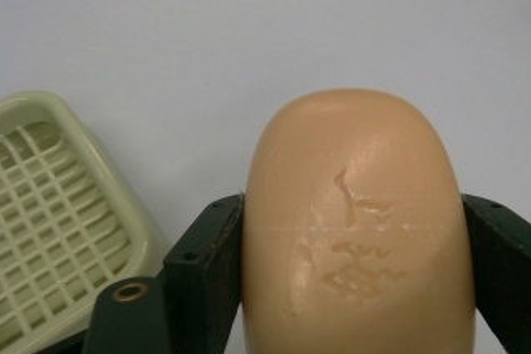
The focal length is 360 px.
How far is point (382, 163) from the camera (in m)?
0.083
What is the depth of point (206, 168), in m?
0.197
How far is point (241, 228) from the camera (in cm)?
8.9
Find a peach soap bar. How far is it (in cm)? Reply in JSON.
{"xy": [359, 299], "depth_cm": 7.3}
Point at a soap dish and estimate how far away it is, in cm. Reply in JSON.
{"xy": [63, 236], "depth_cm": 16.0}
